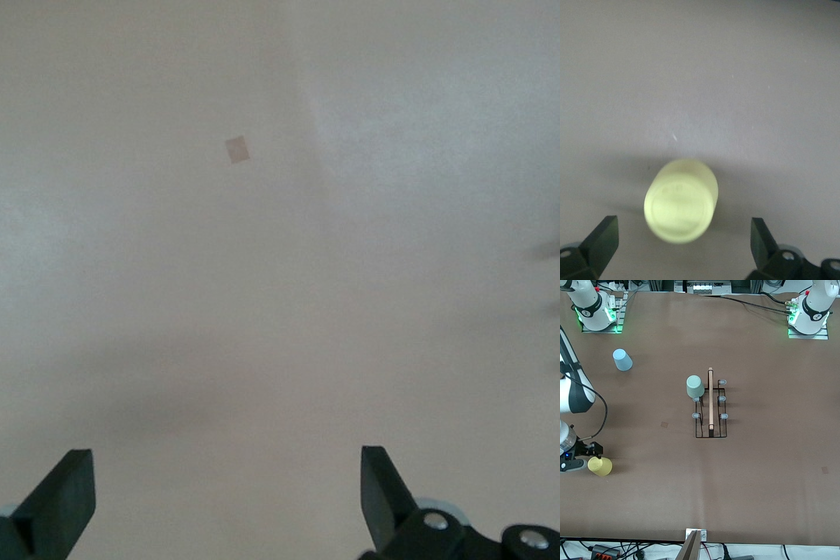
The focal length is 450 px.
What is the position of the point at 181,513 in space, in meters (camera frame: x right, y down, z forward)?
(-0.136, 0.320, 0.608)

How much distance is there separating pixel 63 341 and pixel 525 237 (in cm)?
61.1

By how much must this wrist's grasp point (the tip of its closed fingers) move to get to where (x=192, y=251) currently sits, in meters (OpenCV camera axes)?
(-0.095, -0.101, 0.412)

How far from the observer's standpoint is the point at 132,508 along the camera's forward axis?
1.986ft

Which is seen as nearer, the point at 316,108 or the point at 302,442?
the point at 316,108

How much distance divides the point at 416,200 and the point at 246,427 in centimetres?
36.8

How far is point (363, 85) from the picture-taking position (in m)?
0.56

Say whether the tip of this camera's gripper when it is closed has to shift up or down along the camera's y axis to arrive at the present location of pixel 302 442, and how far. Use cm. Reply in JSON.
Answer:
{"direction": "down", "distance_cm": 15.3}

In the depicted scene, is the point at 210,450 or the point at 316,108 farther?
the point at 210,450

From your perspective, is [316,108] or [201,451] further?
[201,451]

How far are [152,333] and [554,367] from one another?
52.6 cm

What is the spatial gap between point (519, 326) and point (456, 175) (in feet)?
0.69

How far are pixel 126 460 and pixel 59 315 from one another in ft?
0.71

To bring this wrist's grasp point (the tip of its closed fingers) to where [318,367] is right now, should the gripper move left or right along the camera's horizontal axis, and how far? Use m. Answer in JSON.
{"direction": "right", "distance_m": 0.067}

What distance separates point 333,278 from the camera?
1.912ft

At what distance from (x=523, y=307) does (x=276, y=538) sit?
450 millimetres

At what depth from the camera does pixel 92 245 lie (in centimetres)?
57.0

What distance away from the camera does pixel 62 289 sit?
57.4 cm

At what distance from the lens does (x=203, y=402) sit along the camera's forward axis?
0.59 meters

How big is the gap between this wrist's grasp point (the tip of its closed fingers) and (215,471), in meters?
0.49

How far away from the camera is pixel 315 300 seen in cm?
58.5

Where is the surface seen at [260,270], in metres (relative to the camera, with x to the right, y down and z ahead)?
(-0.025, -0.012, 0.579)

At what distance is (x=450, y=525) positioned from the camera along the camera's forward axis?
103 mm

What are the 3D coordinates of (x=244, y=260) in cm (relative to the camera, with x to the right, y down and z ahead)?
(-4.6, -2.4, 57.8)

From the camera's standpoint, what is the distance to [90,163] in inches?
22.06
